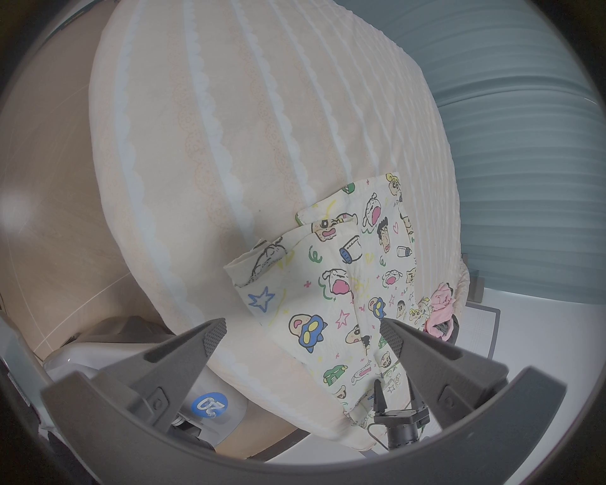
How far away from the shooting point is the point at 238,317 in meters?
0.139

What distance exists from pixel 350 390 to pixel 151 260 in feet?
1.197

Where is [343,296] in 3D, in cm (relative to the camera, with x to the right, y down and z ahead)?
(5.1, 6.6, 19.1)

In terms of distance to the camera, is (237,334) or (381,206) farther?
(381,206)

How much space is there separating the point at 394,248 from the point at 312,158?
8.99 inches

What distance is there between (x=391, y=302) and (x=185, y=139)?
40.2cm

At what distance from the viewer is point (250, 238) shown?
0.467 feet

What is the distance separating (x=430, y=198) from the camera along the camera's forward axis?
16.79 inches

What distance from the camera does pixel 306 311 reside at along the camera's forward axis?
0.164 m

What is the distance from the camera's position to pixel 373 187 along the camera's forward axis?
0.792 ft

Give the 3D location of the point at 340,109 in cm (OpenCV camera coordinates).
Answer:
(5.7, -19.8, 19.8)

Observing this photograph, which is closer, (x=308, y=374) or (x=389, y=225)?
(x=308, y=374)

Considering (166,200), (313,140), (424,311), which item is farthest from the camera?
(424,311)

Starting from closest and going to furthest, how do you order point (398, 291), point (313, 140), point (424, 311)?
point (313, 140) → point (398, 291) → point (424, 311)

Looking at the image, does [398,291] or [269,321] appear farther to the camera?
[398,291]

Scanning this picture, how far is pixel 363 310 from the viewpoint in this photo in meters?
0.244

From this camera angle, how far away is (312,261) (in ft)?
0.530

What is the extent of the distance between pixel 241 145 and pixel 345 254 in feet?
0.517

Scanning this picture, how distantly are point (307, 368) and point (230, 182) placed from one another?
0.754 ft

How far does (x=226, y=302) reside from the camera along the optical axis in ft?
0.435

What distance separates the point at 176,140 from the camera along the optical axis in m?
0.100

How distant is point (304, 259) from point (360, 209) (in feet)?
0.387

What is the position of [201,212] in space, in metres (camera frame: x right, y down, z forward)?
(-0.082, -0.024, 0.119)
